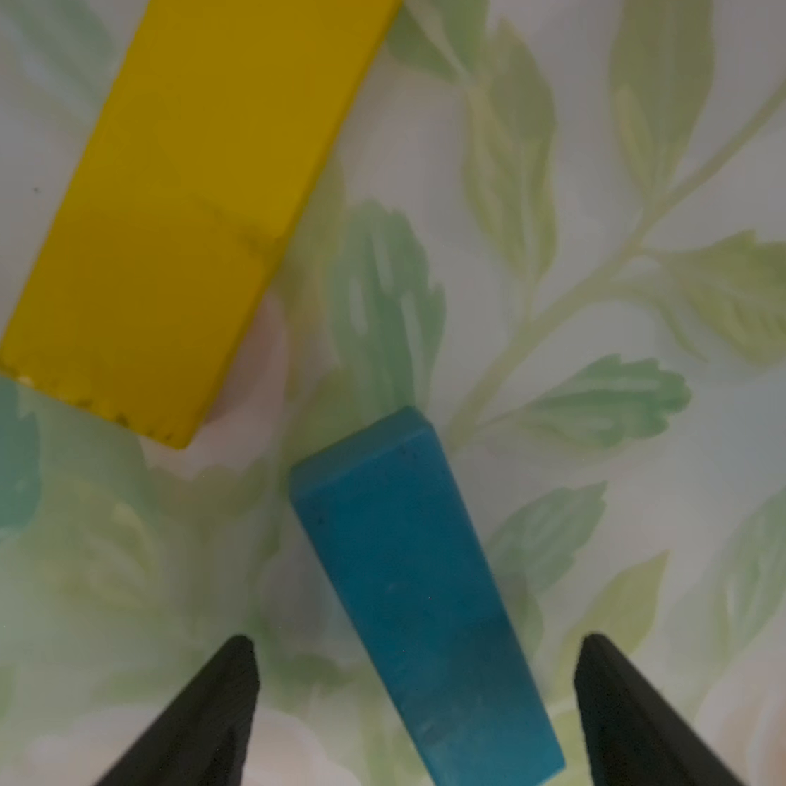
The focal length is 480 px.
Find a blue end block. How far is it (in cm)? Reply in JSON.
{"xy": [379, 508], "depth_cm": 8.8}
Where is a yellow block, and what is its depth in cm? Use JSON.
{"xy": [267, 20], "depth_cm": 7.2}
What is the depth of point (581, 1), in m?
0.10
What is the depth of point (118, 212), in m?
0.07
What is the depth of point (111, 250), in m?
0.07
